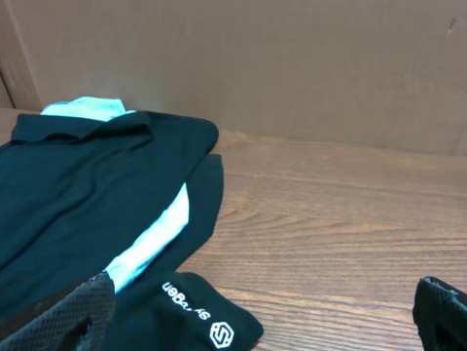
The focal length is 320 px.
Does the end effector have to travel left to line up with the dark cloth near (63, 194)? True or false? True.
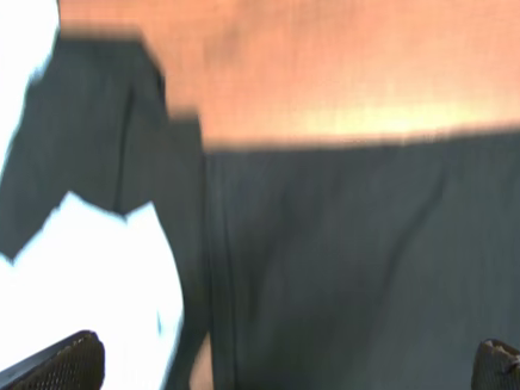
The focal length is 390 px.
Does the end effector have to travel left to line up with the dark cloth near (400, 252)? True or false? False.
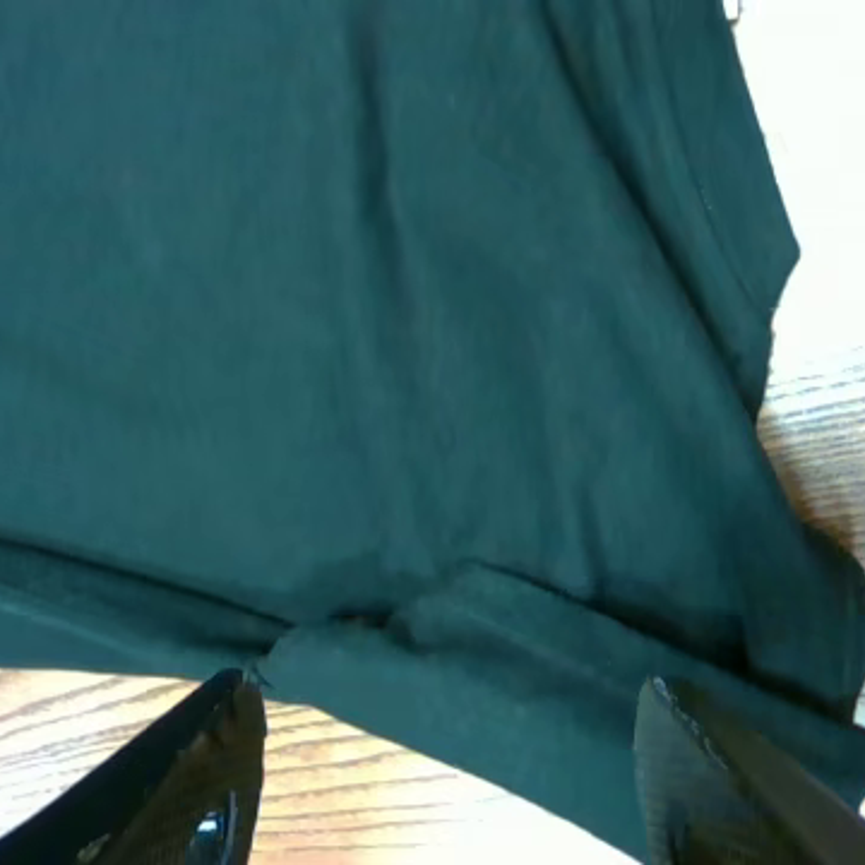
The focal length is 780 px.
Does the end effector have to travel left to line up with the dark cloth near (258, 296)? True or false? True.
